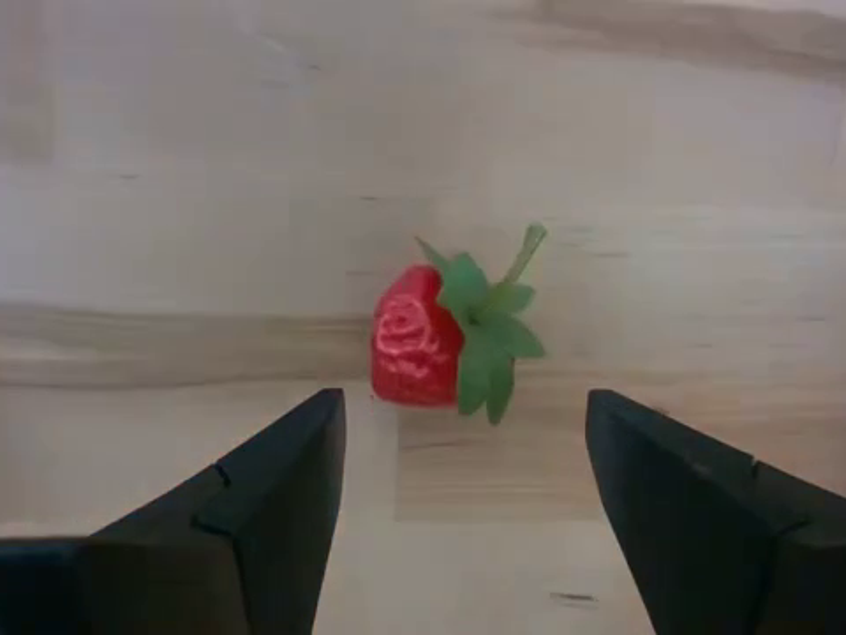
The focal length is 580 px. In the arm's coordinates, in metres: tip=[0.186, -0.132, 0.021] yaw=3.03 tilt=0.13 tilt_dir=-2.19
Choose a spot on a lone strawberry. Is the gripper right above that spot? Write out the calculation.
Lone strawberry: pixel (439, 339)
Going straight down, the gripper lands at: (465, 369)
Gap right in the picture: about -0.006 m
Gap up in the picture: about 0.008 m
Picture right, in the arm's axes = (cos(yaw), sin(yaw)) = (cos(3.03), sin(3.03)) = (-0.994, 0.111)
Picture up, in the arm's axes = (-sin(yaw), cos(yaw)) = (-0.111, -0.994)
Move = gap right * picture right + gap up * picture up = -0.006 * (-0.994, 0.111) + 0.008 * (-0.111, -0.994) = (0.005, -0.009) m
Goal = tip + move = (0.186, -0.132) + (0.005, -0.009) = (0.191, -0.141) m
Length of the move = sqrt(0.005^2 + (-0.009)^2) = 0.010 m
Lined up (within 0.02 m)? 0.010 < 0.02, so yes
